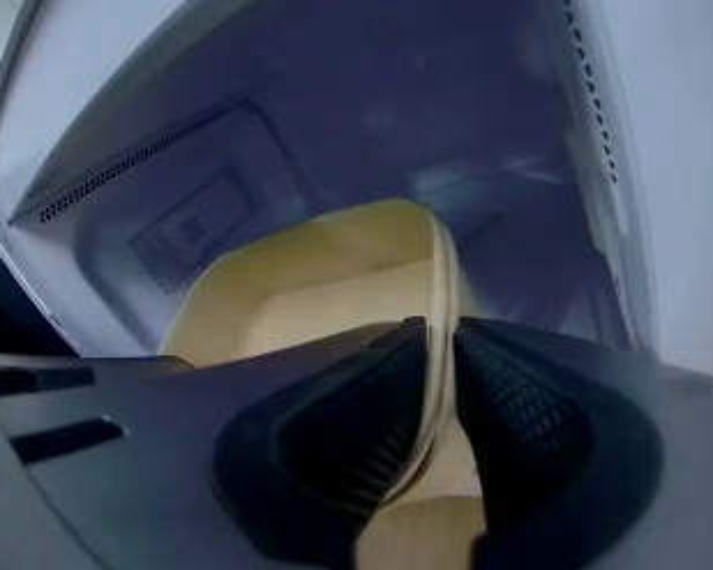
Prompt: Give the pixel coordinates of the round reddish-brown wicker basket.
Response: no round reddish-brown wicker basket in this image

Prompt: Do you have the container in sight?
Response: yes

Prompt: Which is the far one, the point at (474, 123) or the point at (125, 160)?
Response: the point at (474, 123)

